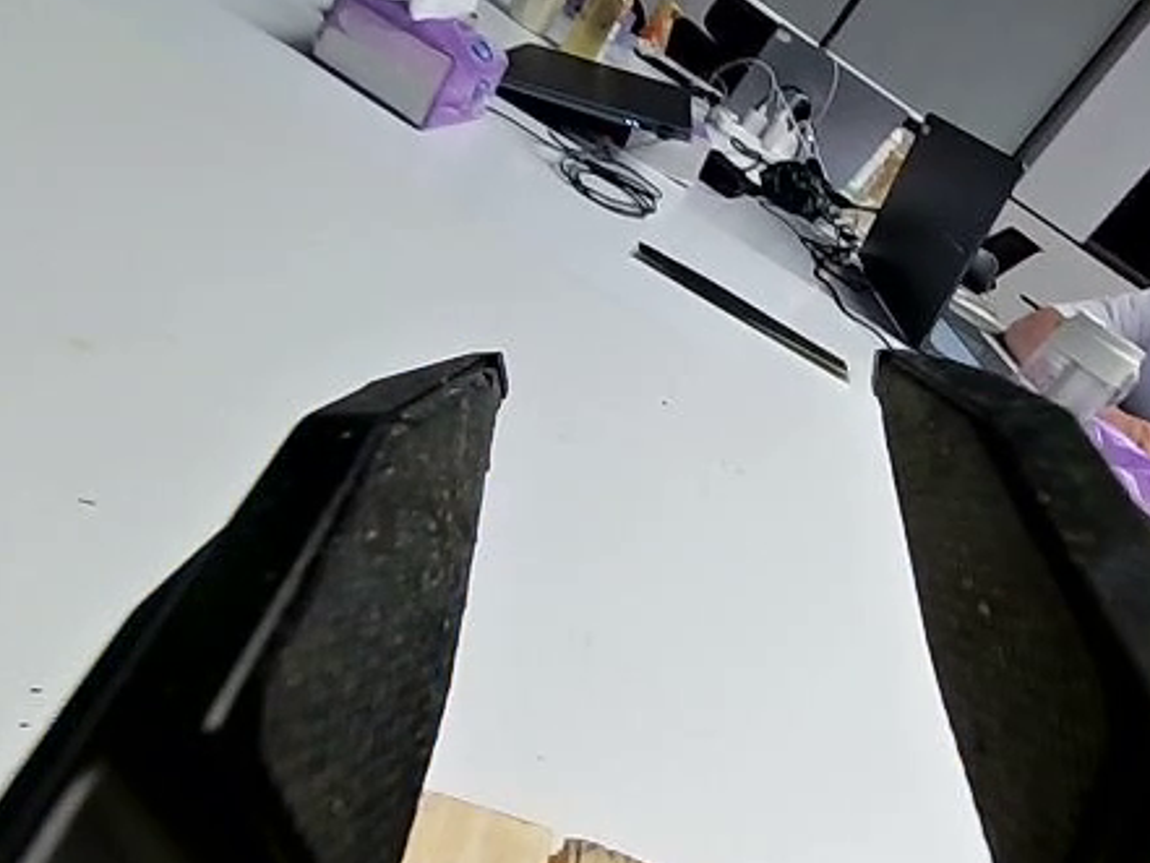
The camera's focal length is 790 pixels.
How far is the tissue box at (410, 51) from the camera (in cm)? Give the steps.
True size ≈ 6.2 cm
Opposite edges: (384, 103), (425, 22)
Size in pixels = √((425 − 384)² + (103 − 22)²) = 91 px
Distance = focal length × true size / size in pixels = 790 × 6.2 / 91 = 53.8 cm
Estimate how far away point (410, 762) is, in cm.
7.4
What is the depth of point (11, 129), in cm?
30.4
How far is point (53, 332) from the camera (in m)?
0.24
